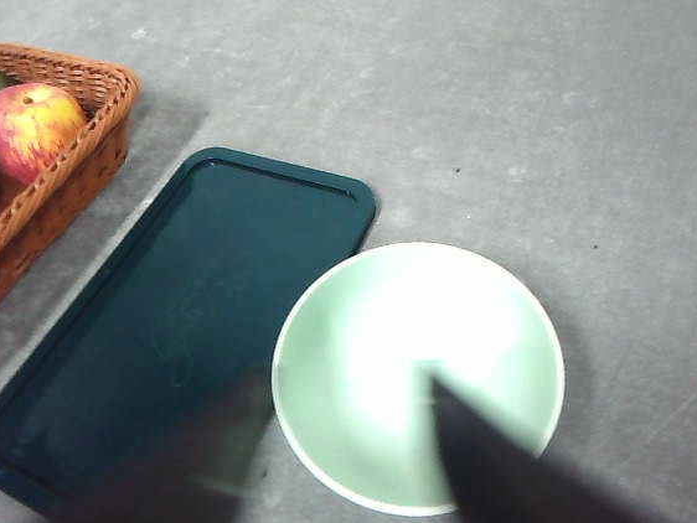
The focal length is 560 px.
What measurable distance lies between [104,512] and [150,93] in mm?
476

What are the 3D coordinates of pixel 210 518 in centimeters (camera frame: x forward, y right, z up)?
(7.0, -1.7, -3.2)

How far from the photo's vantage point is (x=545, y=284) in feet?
1.126

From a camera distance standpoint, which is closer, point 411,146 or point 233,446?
point 233,446

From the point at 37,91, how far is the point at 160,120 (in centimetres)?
10.0

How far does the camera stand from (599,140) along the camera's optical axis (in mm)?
401

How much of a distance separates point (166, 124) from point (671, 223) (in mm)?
391

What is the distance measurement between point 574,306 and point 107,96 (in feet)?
1.235

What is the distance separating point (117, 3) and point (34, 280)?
367mm

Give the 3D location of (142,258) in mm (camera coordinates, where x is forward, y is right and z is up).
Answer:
(394, -145, 2)

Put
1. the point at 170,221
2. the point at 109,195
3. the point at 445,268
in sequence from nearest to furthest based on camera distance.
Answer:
1. the point at 445,268
2. the point at 170,221
3. the point at 109,195

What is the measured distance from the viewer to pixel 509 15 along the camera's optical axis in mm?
498

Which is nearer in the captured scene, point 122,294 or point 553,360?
point 553,360

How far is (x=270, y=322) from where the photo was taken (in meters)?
0.349

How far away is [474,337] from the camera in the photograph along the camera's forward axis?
317mm

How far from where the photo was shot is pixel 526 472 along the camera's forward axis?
0.387 ft

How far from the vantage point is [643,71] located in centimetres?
43.5

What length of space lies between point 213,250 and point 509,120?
240mm

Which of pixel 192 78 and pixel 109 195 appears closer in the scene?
pixel 109 195

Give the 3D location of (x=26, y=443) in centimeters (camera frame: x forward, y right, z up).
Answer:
(32.7, -18.6, -10.5)

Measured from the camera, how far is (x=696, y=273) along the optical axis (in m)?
0.334

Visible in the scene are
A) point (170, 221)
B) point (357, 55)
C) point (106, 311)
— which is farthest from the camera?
point (357, 55)

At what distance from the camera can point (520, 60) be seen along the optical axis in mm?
463
